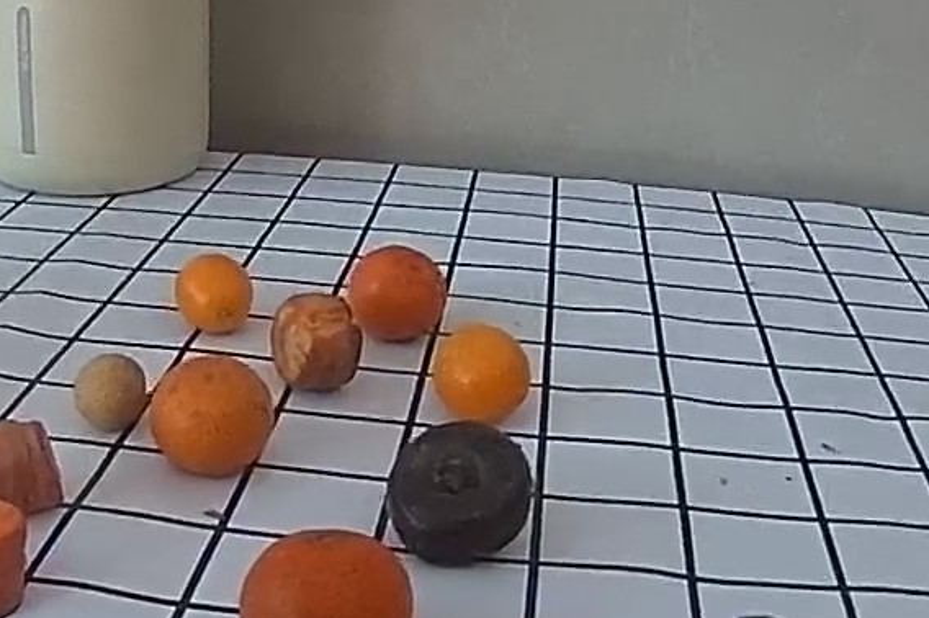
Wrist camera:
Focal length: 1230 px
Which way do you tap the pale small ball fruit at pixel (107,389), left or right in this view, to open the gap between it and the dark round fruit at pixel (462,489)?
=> left
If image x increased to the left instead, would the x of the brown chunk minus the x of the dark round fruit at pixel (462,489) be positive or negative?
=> positive
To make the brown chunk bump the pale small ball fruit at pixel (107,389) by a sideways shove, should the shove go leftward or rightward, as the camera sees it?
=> leftward
